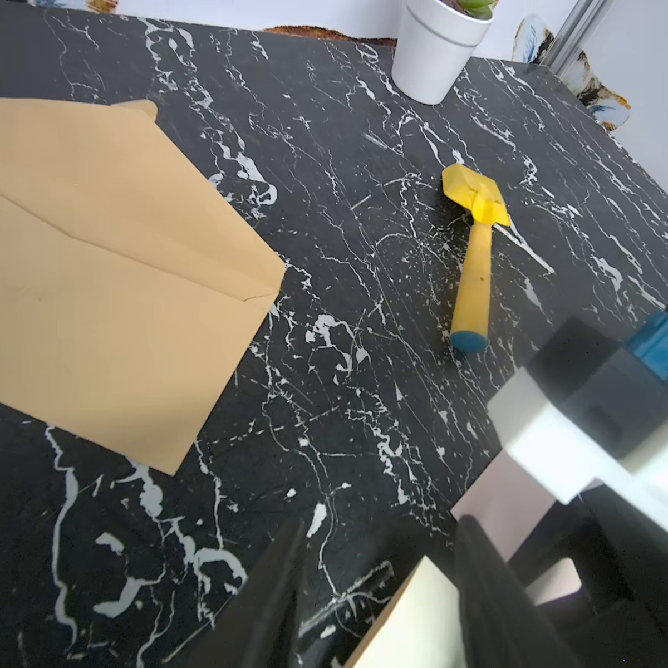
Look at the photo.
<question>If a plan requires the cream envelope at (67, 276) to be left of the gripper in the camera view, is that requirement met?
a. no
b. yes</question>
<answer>b</answer>
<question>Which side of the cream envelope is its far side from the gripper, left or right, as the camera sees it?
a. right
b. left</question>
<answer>b</answer>
